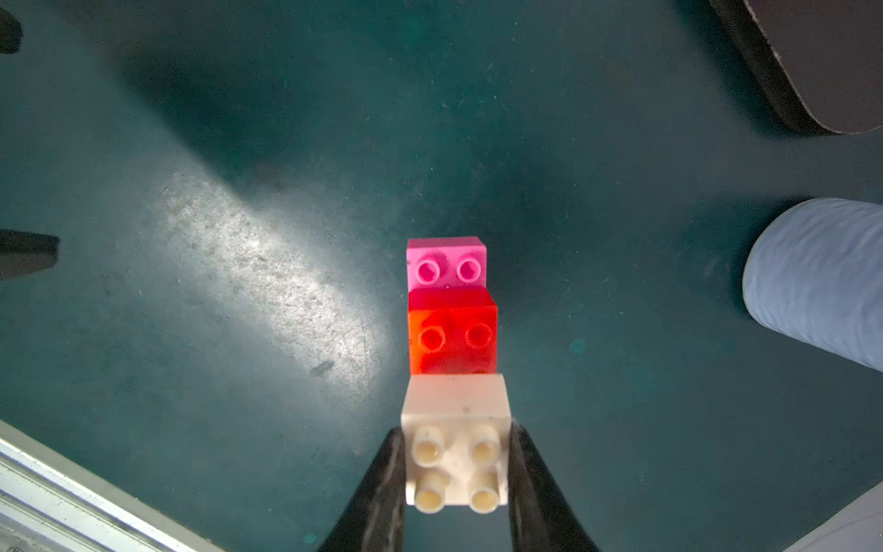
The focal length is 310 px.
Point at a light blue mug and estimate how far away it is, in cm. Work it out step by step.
Pixel: (812, 277)
Endpoints: (812, 198), (812, 345)
Size in the image = 345 - 198 = 147 px
Real size ≈ 9.9 cm
Distance = focal length · real size / size in the image = 310 · 9.9 / 147 = 20.9 cm
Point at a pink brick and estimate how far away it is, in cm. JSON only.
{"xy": [447, 262], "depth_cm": 12.3}
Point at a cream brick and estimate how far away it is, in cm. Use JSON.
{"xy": [456, 421], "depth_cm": 8.7}
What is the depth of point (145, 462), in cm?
24.3
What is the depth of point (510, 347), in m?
0.25
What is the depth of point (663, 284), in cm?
25.0
